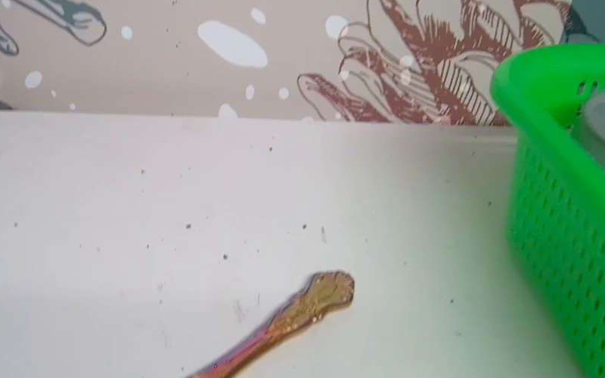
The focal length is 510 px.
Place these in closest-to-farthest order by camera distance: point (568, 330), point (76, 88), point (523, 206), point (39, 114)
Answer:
point (568, 330) < point (523, 206) < point (39, 114) < point (76, 88)

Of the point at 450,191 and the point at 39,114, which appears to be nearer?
the point at 450,191

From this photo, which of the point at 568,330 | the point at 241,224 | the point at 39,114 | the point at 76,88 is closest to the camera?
the point at 568,330

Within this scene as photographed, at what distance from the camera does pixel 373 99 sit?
1.638 feet

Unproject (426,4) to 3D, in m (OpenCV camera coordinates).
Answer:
(0.098, -0.142, 0.470)

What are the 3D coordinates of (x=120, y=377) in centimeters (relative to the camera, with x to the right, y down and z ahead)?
(-8.9, 8.6, 22.8)

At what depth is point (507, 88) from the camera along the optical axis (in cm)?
28.3

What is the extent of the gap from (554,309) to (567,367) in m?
0.027

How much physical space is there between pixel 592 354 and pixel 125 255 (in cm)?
24.4

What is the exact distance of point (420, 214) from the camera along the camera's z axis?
36.2cm

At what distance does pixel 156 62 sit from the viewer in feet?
1.524

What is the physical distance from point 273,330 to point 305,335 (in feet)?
0.058

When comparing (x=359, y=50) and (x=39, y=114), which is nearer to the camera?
(x=39, y=114)

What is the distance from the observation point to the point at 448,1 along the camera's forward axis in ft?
1.547

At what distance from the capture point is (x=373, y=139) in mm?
440

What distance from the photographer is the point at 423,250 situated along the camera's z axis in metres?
0.330

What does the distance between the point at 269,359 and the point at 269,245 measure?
3.31 inches

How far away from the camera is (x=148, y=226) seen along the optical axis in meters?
0.323

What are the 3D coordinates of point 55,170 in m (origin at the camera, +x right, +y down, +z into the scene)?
(-0.189, -0.014, 0.363)

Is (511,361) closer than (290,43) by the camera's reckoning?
Yes

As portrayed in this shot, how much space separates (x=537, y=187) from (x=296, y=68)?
0.255m

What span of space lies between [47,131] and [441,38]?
34.9cm

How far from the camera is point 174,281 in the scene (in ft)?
0.935
